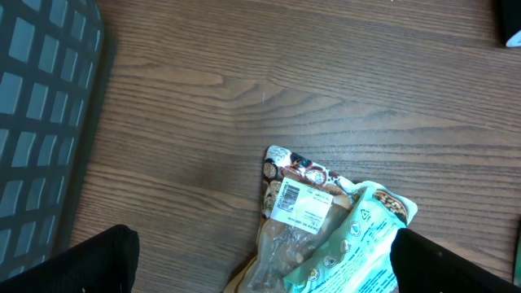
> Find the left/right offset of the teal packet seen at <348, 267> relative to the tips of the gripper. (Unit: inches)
The horizontal offset in the image from the tool tip to the teal packet seen at <348, 267> is 2.9 in right.
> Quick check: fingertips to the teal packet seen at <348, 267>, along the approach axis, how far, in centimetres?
Along the gripper's pointing direction, the teal packet seen at <348, 267> lies ahead of the fingertips by 8.4 cm.
